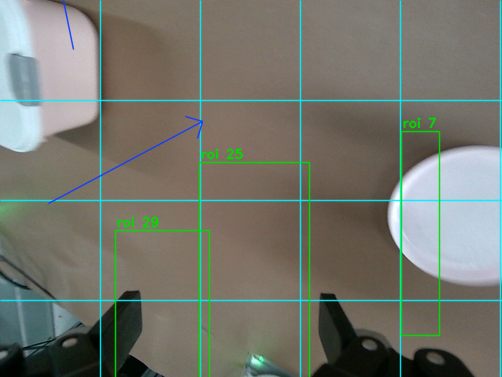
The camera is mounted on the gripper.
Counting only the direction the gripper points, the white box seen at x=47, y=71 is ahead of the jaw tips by 29.0 centimetres.
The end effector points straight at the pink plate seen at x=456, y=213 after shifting 28.2 centimetres to the right and 0.2 centimetres up.
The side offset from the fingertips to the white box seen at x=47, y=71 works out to 27.8 centimetres to the left.
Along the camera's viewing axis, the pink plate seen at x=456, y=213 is 39.8 centimetres out.
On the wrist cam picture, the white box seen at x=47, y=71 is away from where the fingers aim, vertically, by 19.5 centimetres up.
